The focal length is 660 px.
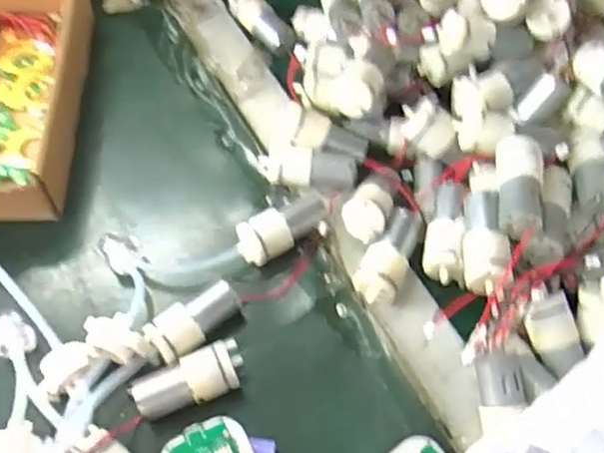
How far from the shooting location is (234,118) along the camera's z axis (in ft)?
1.65

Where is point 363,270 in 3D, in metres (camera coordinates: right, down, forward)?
(0.039, 0.028, 0.418)

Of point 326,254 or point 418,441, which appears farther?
point 326,254

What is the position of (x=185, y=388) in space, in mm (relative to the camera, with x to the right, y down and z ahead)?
(-68, 95, 385)

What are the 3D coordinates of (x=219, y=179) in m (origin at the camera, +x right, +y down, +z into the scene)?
(-0.060, -0.035, 0.481)

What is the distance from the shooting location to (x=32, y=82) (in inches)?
20.15

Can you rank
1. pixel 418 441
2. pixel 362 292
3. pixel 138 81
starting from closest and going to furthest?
1. pixel 418 441
2. pixel 362 292
3. pixel 138 81

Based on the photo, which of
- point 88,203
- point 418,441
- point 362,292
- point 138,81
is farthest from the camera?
point 138,81

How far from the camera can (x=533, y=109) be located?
45.1 centimetres

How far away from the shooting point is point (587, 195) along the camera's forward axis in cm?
42.6

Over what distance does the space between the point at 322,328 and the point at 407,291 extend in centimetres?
6.0

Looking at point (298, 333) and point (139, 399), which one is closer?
point (139, 399)

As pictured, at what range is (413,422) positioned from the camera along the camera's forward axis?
38.7 centimetres

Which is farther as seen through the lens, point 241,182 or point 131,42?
point 131,42

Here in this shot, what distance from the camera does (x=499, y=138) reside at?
427 mm

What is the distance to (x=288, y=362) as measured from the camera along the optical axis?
416 millimetres

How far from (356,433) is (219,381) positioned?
86 millimetres

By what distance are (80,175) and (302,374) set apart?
0.22 m

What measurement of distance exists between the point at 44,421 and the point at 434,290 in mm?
255

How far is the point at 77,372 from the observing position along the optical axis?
0.39 m

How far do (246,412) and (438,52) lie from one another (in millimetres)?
276

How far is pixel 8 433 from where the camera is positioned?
0.37 metres

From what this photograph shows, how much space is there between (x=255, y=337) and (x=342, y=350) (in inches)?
2.22
